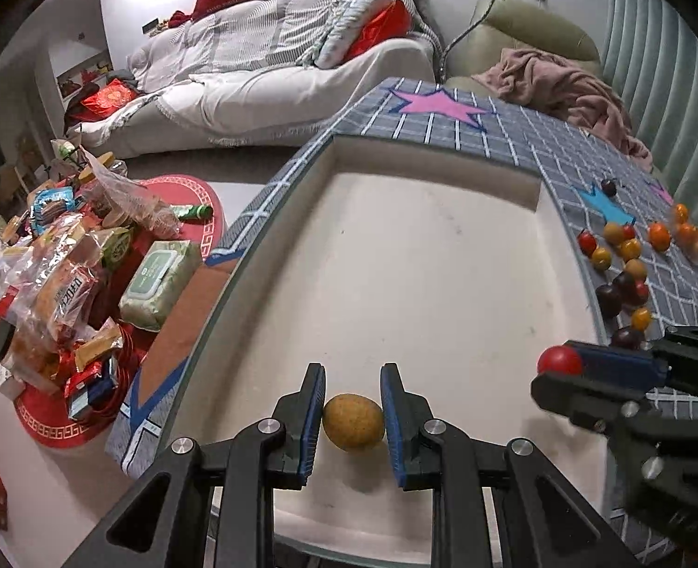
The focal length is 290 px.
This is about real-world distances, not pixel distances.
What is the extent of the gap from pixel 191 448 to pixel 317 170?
212mm

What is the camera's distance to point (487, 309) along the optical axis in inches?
6.47

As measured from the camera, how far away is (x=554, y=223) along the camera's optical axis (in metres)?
0.19

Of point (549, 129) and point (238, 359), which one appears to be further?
point (549, 129)

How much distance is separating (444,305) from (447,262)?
0.119ft

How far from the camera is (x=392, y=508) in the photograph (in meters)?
0.10

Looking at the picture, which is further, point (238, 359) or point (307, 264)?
point (307, 264)

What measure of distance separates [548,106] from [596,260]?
912 millimetres

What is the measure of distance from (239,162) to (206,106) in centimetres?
36.9

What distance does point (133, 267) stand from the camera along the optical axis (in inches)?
15.52

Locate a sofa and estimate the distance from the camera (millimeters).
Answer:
(266, 87), 924 millimeters

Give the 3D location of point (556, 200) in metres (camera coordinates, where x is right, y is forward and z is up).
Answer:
(0.177, 0.192, 0.075)

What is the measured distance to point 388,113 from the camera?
0.37 meters

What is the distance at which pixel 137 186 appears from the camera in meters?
0.44

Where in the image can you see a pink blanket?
[564, 87]

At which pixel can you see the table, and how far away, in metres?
[513, 135], 0.351 metres

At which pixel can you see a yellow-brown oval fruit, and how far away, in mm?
(353,421), 97 mm

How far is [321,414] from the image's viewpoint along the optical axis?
0.333 feet

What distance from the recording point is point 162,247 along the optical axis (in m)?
0.41

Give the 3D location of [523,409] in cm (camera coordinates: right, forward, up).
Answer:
(9.5, 12.4, -6.7)

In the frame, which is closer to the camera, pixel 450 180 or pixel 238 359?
pixel 238 359
